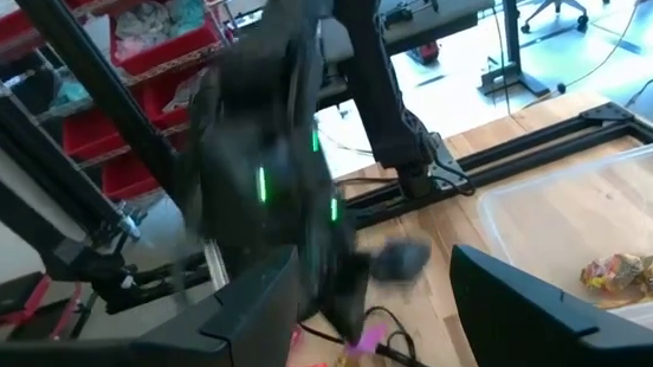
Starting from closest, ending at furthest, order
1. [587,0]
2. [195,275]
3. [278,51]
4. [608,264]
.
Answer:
[278,51] → [608,264] → [195,275] → [587,0]

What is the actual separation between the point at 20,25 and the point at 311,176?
94.25 inches

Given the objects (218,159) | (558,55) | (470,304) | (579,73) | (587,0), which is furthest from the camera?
(587,0)

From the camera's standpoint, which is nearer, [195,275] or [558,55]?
[195,275]

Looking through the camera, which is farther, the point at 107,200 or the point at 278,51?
the point at 107,200

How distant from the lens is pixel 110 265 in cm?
72.3

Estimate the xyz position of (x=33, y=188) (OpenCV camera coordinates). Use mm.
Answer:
(-1926, 37, 2606)

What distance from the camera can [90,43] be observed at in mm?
494

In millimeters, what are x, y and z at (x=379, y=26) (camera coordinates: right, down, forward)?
(68, -200, 494)

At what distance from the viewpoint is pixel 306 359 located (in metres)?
0.522

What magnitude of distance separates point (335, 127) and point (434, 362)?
226.2cm

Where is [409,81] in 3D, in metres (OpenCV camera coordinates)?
(0.661, -0.805, 3.027)

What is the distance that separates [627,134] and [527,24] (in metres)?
2.860

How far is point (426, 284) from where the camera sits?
0.547 meters

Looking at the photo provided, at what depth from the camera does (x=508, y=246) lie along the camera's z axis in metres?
0.545

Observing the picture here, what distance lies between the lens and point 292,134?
267mm

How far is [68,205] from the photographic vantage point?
270.4 centimetres

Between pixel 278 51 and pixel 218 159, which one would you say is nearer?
pixel 218 159

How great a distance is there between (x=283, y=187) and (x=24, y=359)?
219 millimetres

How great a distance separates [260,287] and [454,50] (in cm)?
346.5

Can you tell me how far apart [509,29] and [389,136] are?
230.0 cm

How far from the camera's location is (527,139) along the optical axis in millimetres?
697

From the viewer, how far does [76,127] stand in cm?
243.9
